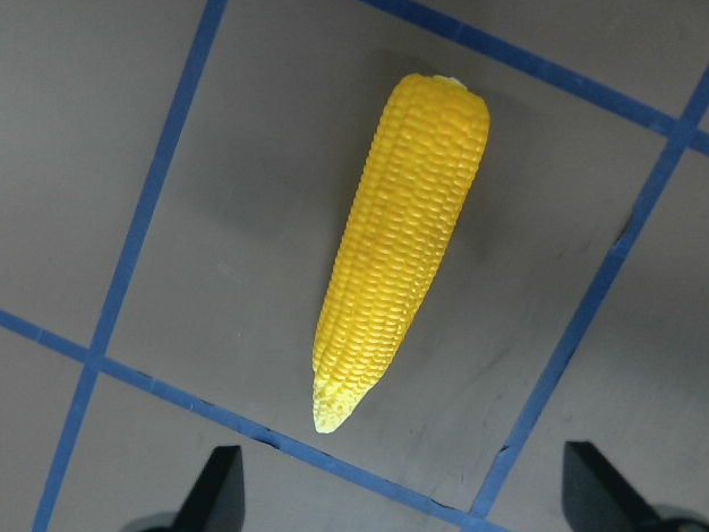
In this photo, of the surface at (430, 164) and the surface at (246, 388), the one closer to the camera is the surface at (430, 164).
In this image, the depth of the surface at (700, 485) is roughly 28.7 cm.
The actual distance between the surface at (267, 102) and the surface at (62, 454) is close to 24.3 cm.
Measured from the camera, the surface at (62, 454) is 31.8 cm away.
